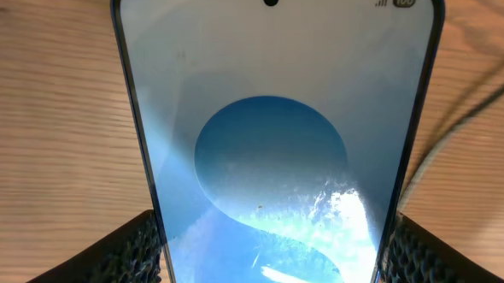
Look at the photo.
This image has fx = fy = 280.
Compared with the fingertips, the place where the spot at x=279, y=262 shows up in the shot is lower.
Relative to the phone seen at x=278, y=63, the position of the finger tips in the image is lower.
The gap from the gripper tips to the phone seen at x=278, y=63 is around 0.058 metres.
